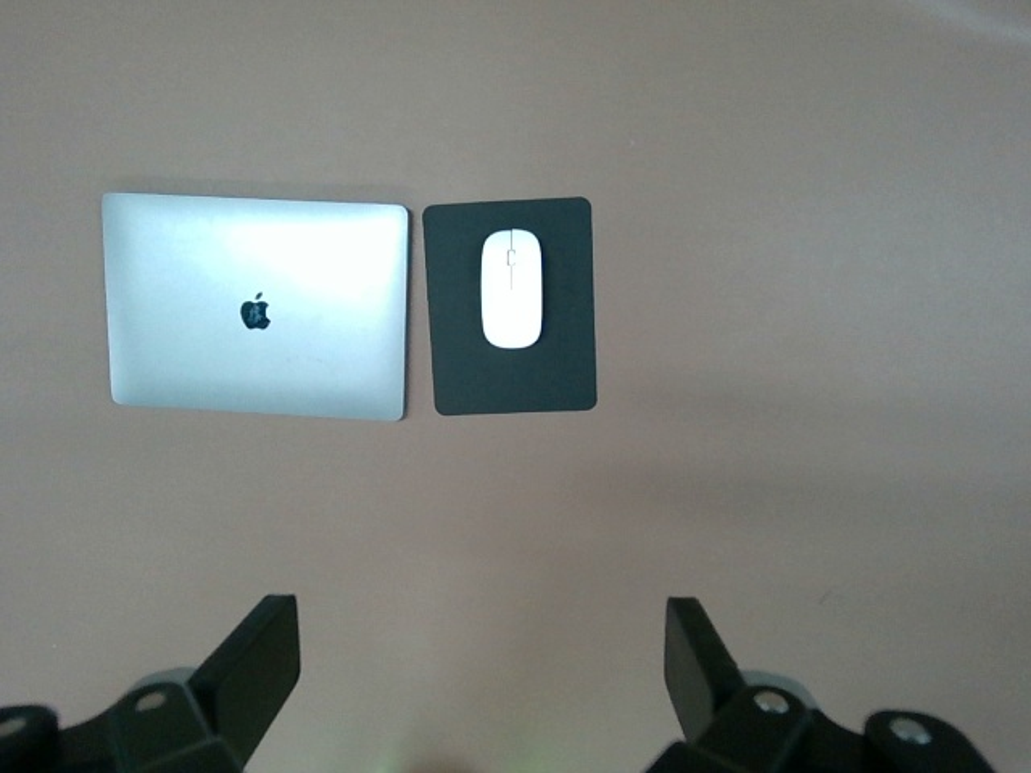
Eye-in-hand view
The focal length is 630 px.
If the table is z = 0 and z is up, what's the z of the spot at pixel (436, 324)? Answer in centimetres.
0.0
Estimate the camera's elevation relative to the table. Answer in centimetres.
62.3
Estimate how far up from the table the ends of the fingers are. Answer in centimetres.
47.0
